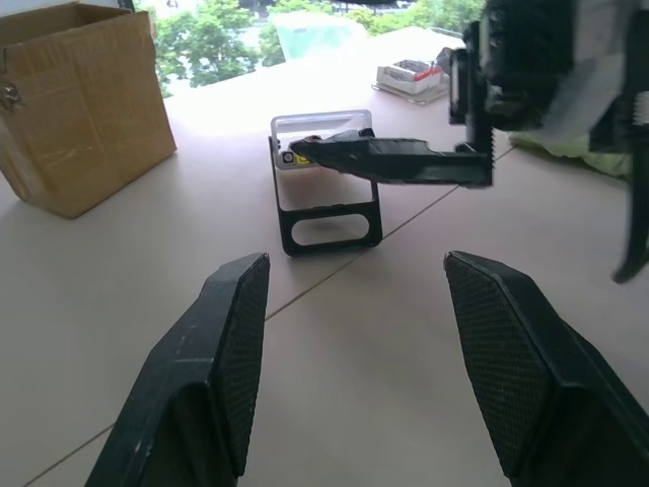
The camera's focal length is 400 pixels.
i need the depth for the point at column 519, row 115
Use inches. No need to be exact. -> 7 inches.
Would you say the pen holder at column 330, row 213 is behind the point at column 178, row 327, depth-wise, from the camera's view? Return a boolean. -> true
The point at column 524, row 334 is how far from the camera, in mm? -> 64 millimetres.
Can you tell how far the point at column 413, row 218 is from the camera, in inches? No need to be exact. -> Its depth is about 14 inches.
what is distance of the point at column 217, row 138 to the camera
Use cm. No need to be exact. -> Looks like 47 centimetres.
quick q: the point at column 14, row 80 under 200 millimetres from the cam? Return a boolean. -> false
